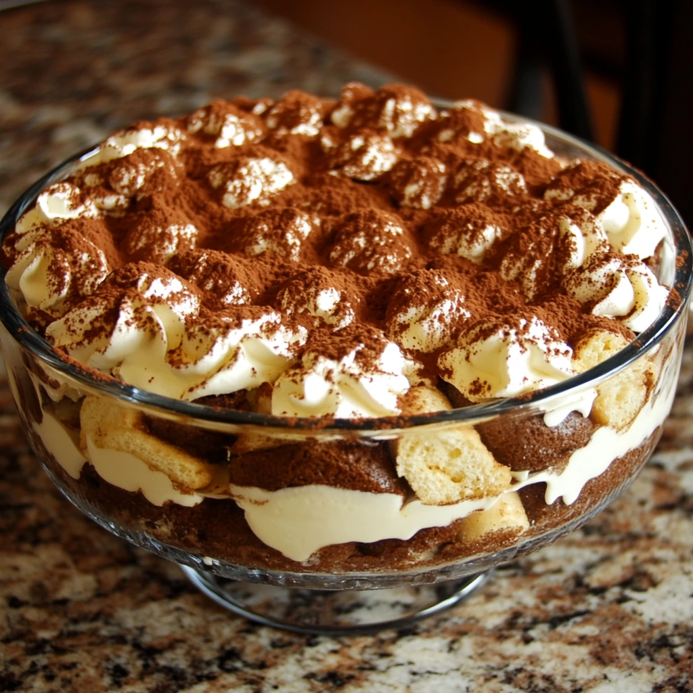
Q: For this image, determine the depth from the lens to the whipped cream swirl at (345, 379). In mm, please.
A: 429 millimetres.
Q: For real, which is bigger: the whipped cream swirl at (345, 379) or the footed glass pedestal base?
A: The footed glass pedestal base.
